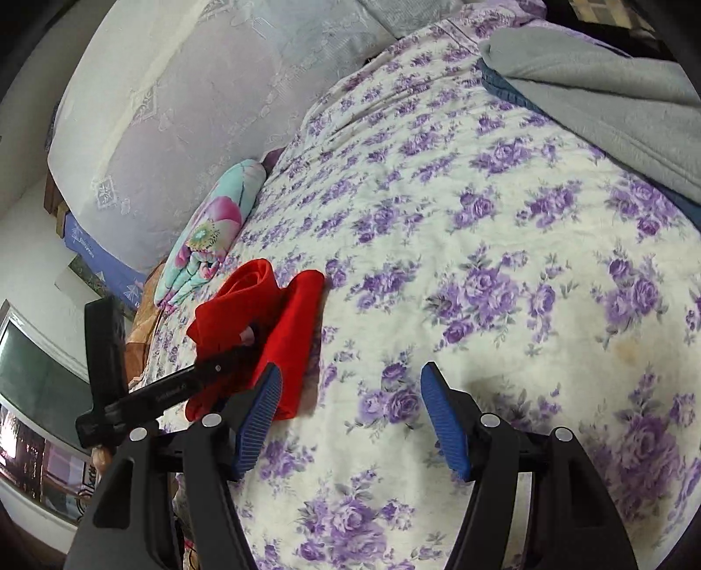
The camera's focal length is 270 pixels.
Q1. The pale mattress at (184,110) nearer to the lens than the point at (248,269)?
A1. no

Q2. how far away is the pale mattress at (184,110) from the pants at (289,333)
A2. approx. 89.8 centimeters

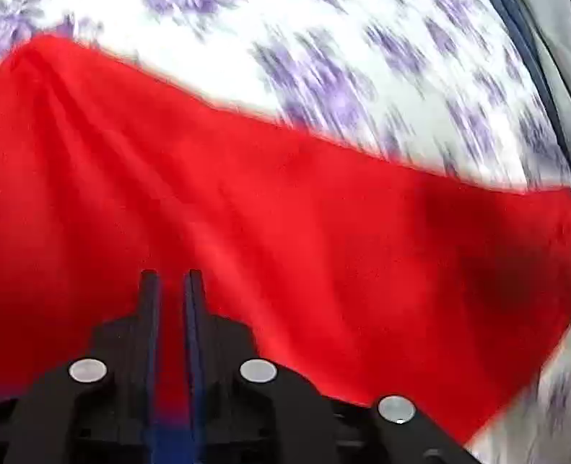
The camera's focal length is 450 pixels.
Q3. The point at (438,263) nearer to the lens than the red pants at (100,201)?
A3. no

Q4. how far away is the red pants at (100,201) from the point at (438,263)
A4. approx. 17.9 centimeters

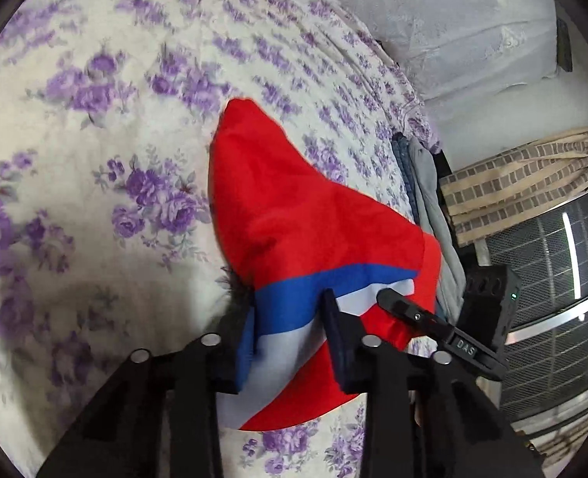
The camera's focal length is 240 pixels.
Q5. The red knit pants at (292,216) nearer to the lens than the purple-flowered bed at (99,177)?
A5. no

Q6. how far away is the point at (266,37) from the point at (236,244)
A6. approx. 32.4 centimeters

